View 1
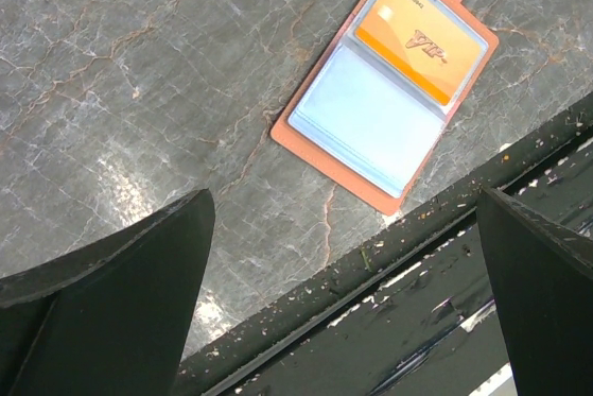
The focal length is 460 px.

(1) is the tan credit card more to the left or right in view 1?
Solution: right
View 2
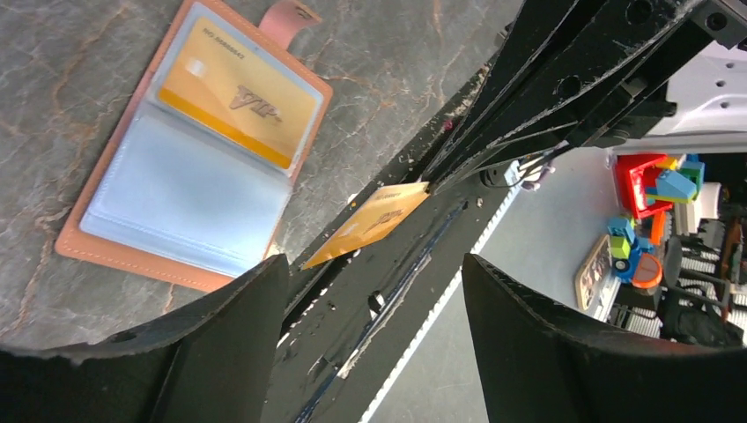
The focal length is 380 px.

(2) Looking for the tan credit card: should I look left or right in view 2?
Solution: left
